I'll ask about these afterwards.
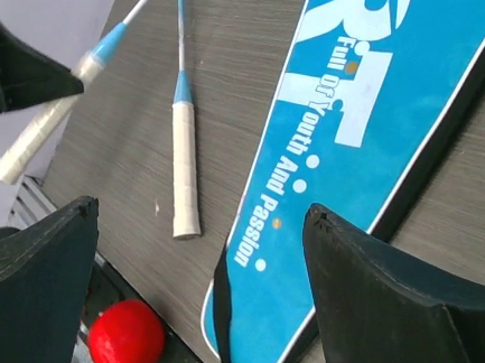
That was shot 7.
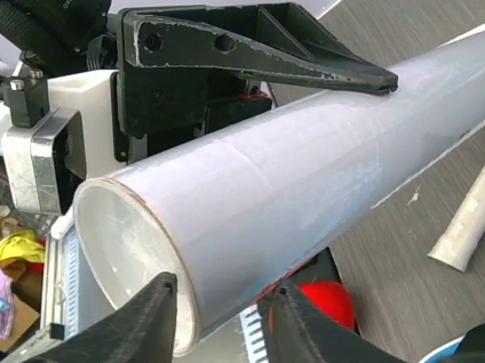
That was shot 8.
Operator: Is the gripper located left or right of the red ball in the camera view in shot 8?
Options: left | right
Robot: left
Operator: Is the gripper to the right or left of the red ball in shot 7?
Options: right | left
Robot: right
